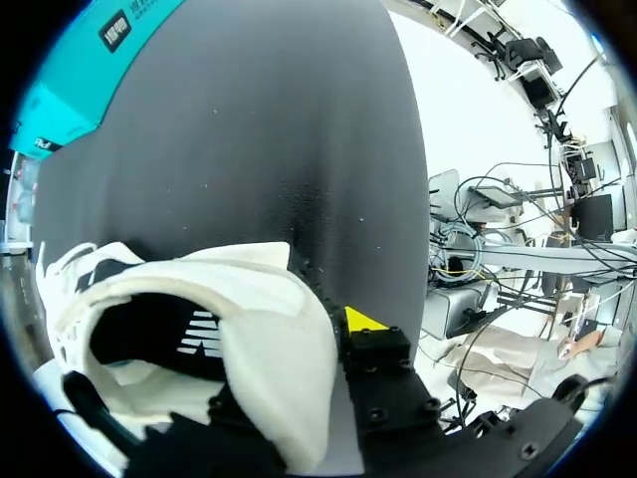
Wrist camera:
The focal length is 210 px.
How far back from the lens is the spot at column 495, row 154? Looks like 129.4 cm.
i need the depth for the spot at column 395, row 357 I'd estimate 7.3 cm.
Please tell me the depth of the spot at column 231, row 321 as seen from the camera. It's roughly 6.8 cm from the lens.
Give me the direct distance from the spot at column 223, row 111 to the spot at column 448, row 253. My estimate is 103.8 cm.
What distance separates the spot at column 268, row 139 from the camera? Looks like 16.8 cm.
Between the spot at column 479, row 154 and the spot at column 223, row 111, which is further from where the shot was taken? The spot at column 479, row 154 is further.
